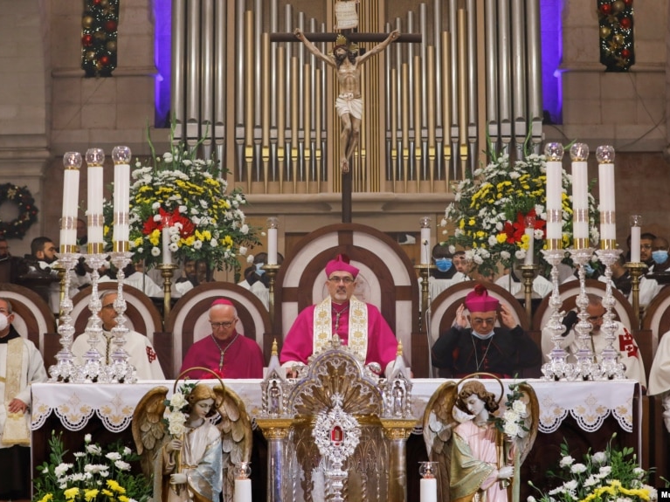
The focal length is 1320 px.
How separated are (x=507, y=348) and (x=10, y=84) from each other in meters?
9.09

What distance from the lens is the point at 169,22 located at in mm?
16271

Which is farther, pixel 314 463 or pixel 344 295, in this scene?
pixel 344 295

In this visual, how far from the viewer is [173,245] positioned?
1046cm

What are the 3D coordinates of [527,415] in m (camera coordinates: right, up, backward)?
(1.02, -0.87, -7.04)

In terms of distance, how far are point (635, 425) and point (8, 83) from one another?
1070 cm

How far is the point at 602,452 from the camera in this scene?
23.9 feet

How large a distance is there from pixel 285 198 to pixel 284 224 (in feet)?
1.31

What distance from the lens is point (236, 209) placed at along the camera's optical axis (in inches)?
445

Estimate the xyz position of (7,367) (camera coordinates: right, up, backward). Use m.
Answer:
(-2.51, -0.90, -10.12)

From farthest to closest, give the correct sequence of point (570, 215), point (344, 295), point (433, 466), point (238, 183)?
point (238, 183), point (570, 215), point (344, 295), point (433, 466)

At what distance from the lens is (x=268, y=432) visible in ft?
22.6

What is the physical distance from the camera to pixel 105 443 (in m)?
7.58

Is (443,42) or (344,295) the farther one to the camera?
(443,42)

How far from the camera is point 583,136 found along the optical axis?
15906 millimetres

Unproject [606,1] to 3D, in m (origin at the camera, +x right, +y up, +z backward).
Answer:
(3.32, 3.05, -16.13)

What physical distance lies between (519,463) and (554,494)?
1.23ft

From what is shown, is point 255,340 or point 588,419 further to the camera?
point 255,340

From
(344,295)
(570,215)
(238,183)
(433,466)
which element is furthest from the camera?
(238,183)

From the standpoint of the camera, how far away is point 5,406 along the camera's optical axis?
33.3 feet

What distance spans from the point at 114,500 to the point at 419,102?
9.38 m

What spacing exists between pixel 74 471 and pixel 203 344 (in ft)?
6.64

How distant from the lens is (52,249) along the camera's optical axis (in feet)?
41.5
